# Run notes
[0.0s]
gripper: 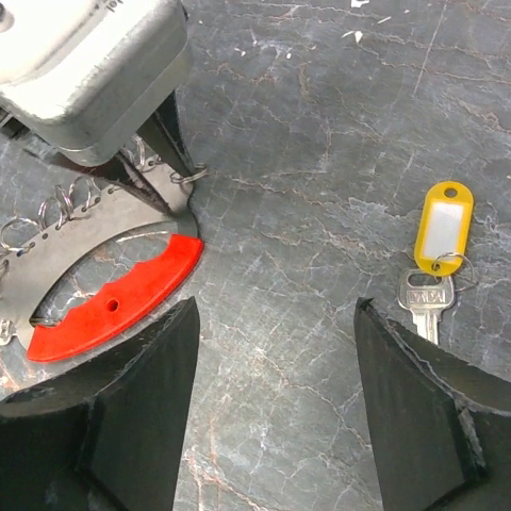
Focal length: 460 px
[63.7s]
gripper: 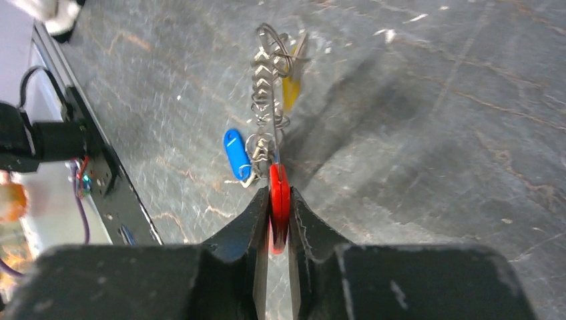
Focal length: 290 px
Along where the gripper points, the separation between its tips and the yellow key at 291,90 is 3.8 inches.
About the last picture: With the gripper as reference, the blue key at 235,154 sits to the left.
